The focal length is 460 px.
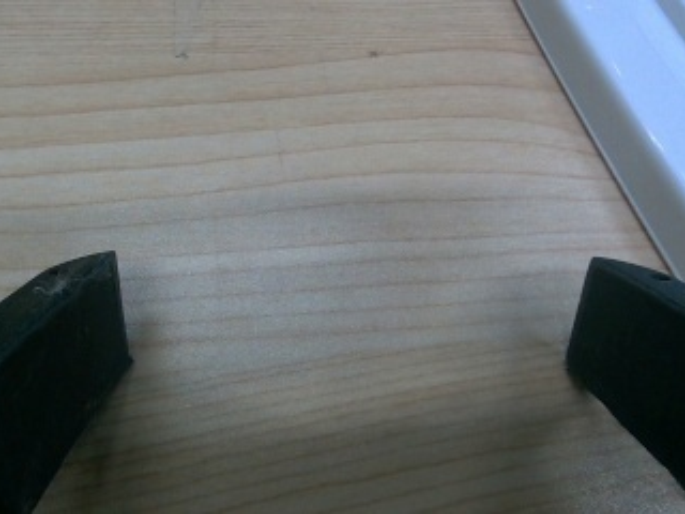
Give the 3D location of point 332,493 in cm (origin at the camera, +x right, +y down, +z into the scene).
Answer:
(-0.2, 4.4, 8.5)

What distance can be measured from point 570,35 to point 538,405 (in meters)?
0.10

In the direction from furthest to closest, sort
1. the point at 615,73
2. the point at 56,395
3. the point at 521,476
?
the point at 615,73, the point at 521,476, the point at 56,395

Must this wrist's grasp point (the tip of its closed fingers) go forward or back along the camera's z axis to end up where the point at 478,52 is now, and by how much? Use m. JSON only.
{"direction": "forward", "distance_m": 0.024}

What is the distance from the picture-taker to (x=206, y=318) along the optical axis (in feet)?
0.32

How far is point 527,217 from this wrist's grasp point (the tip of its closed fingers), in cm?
4.6

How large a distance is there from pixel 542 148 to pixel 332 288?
0.220ft

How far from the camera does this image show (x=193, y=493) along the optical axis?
0.272ft

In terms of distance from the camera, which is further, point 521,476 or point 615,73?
point 615,73

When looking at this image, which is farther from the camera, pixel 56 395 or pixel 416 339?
pixel 416 339

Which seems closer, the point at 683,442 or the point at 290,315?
the point at 683,442

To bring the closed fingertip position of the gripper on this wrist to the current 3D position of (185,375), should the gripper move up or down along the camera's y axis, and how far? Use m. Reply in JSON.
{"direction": "down", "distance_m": 0.018}

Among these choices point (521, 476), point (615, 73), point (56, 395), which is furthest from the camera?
point (615, 73)

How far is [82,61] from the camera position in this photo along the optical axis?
124mm

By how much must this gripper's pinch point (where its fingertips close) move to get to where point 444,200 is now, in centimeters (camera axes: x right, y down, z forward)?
(2.4, -2.0, 0.1)

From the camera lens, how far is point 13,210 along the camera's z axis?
0.10m

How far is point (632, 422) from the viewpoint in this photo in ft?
0.24

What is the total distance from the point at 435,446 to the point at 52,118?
12.1 centimetres

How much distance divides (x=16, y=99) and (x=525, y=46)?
0.14 meters

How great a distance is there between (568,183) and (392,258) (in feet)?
0.16

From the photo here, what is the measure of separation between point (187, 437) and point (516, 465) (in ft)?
0.21

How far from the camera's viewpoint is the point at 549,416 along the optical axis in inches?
3.74

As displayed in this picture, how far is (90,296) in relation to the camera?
0.07 metres

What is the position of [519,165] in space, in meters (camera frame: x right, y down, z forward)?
(0.044, -0.023, 0.121)

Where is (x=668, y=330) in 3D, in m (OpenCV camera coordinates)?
(0.044, 0.010, 0.067)

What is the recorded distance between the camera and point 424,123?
12.4cm

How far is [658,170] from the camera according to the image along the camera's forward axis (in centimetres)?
11.3
